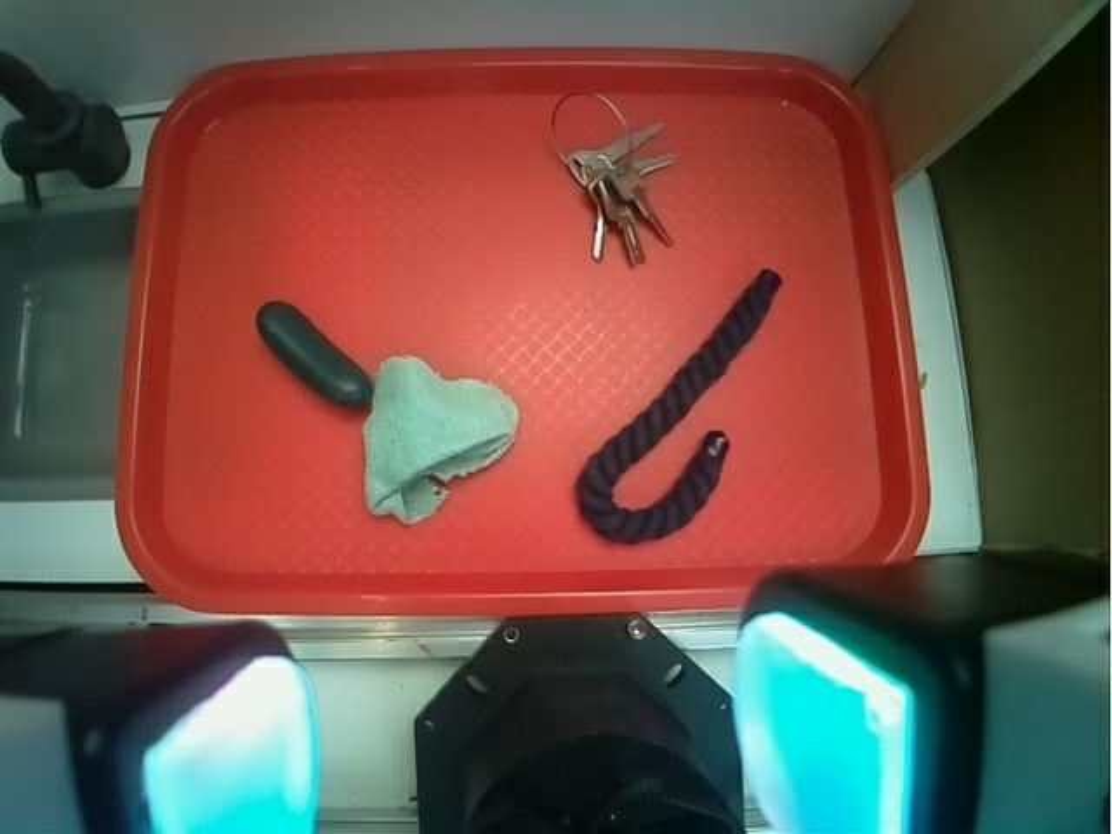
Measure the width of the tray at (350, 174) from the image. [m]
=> Around 0.402 m, I'd say.
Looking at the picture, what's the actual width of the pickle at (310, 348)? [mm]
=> That'd be about 23 mm.
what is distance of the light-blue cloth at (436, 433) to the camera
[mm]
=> Somewhere near 259 mm.
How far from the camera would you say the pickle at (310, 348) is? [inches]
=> The pickle at (310, 348) sits about 10.8 in away.
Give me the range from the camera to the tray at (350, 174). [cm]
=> Looks like 30.2 cm.
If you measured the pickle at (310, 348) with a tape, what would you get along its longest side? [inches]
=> 2.8 in.
